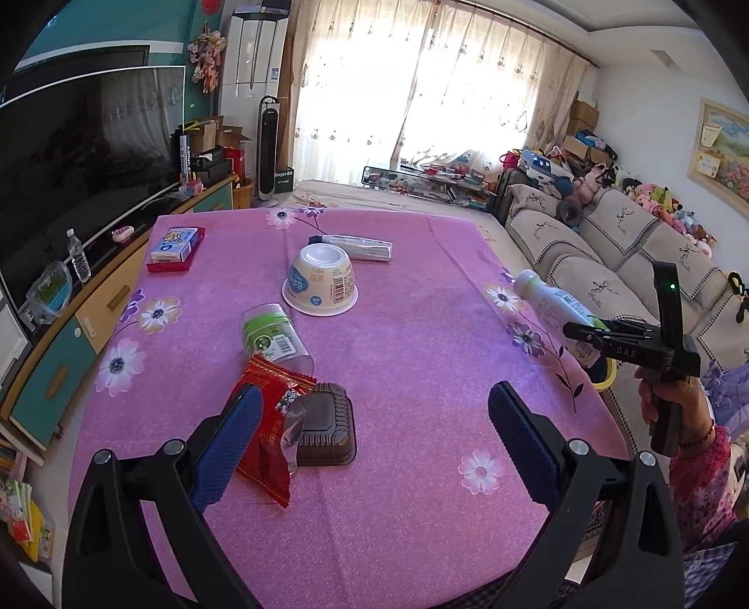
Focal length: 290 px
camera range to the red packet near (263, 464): 155 millimetres
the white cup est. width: 77 millimetres
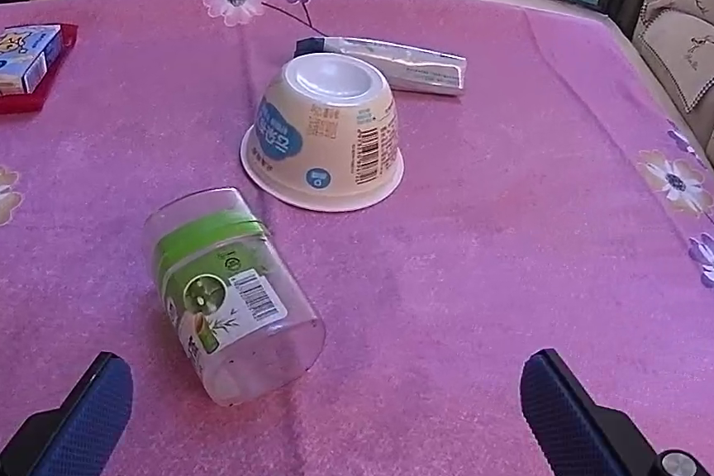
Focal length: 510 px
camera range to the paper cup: 244 millimetres
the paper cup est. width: 80 millimetres
